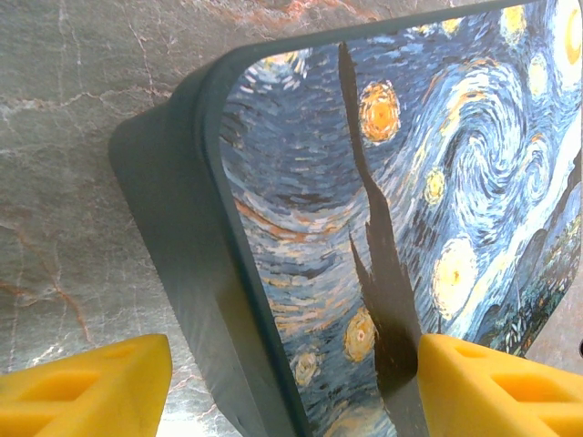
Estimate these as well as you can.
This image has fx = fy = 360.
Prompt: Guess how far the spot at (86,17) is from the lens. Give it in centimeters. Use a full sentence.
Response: By my estimate, the spot at (86,17) is 10.4 cm from the camera.

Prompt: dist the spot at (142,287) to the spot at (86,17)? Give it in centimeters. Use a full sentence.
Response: The estimated distance from the spot at (86,17) to the spot at (142,287) is 8.4 cm.

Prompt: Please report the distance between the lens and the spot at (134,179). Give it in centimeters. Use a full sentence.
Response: The camera sees the spot at (134,179) at a depth of 9.6 cm.

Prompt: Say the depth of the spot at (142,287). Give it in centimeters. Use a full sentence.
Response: The distance from the camera to the spot at (142,287) is 12.1 cm.

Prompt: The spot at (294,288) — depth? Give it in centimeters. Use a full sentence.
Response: Measured from the camera, the spot at (294,288) is 6.5 cm away.

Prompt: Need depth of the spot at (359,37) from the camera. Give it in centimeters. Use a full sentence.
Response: The spot at (359,37) appears at a camera distance of 6.8 cm.

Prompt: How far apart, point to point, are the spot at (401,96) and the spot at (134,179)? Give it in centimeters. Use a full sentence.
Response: The segment joining the spot at (401,96) and the spot at (134,179) has a length of 7.0 cm.

